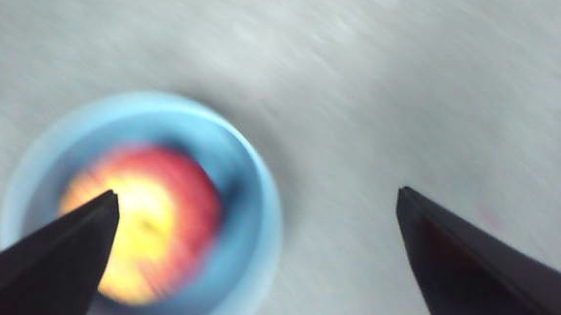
Input: Which direction, left or right, would you tug the apple seen at (168, 198) to get it farther from the middle of the image?
Output: Left.
Input: Which way should I slide the picture under the crop box to centre the apple seen at (168, 198), left or right?
Output: Right.
